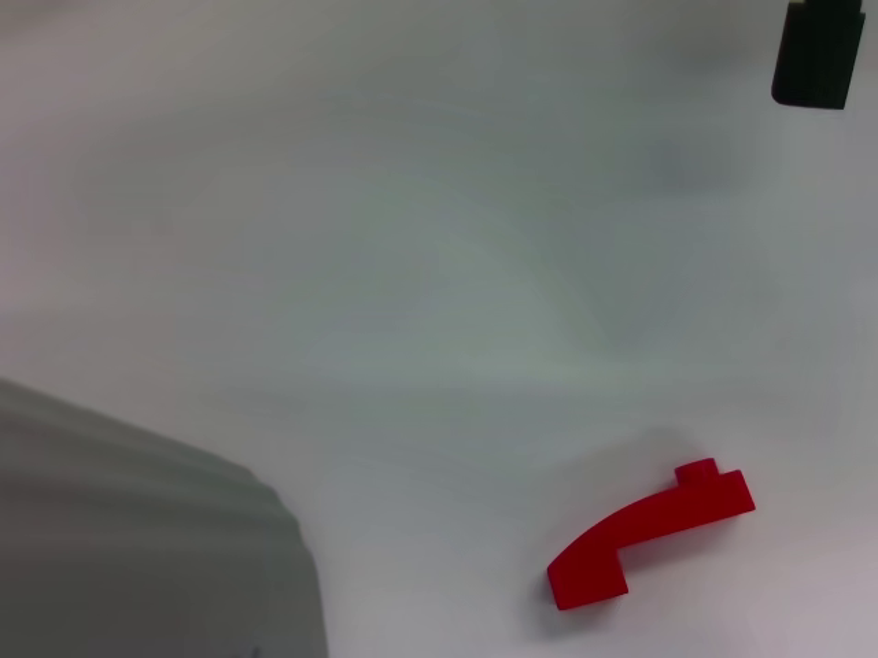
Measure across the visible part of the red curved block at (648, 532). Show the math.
Physical size ≈ 4.9 cm
Opposite edges: (553, 594), (741, 472)
Size in the image = √((741 − 553)² + (594 − 472)²) = 224 px
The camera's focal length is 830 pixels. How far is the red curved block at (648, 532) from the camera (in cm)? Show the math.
Distance = focal length × physical size ÷ size in the image = 830 × 4.9 ÷ 224 = 18.2 cm
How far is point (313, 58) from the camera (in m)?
0.24
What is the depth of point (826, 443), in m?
0.19
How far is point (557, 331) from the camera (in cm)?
20.9
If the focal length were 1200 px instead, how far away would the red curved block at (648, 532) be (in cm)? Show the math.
Distance = focal length × physical size ÷ size in the image = 1200 × 4.9 ÷ 224 = 26.2 cm
